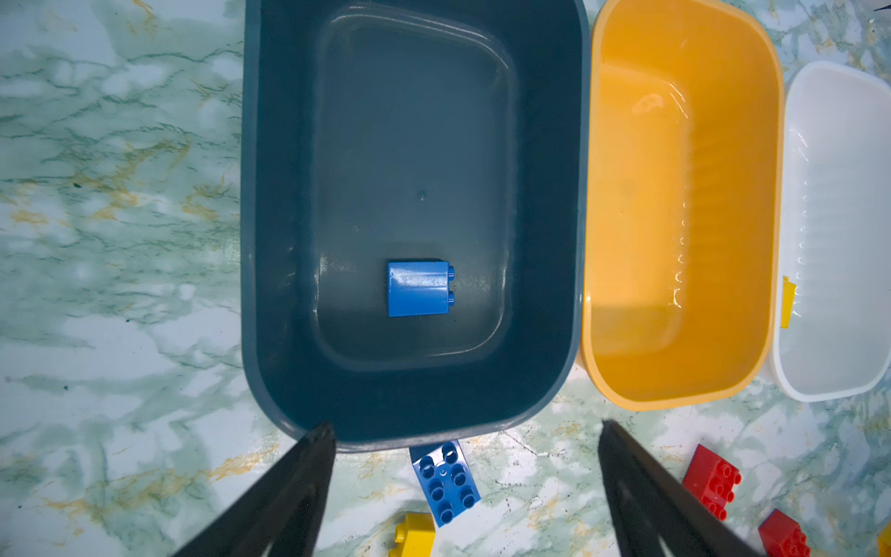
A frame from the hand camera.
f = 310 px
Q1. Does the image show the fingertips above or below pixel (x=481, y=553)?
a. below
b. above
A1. b.

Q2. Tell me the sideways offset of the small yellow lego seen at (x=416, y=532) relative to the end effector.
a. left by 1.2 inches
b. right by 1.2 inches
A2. a.

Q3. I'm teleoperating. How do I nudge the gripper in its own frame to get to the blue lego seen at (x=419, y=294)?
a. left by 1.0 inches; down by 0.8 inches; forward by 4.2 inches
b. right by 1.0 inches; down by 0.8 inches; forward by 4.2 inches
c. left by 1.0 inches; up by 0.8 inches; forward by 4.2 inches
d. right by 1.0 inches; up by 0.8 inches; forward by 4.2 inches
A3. a.

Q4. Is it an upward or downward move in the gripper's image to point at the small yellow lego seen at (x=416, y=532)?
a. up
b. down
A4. b.

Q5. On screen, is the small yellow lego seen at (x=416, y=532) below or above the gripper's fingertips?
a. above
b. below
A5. b.

